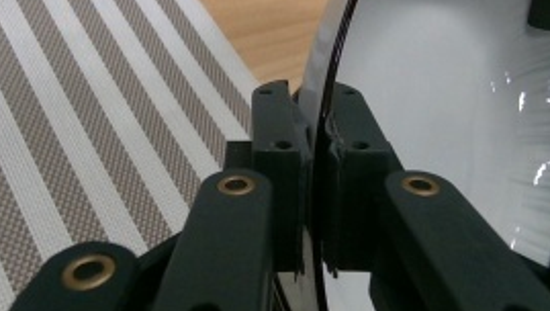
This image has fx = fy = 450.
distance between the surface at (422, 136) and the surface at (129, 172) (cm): 11.9
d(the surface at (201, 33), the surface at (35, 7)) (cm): 8.2
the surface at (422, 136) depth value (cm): 17.1
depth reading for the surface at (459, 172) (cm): 18.2
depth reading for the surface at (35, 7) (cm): 20.8
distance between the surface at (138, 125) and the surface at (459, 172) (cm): 13.9
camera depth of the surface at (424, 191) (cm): 7.5
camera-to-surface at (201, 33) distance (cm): 24.2
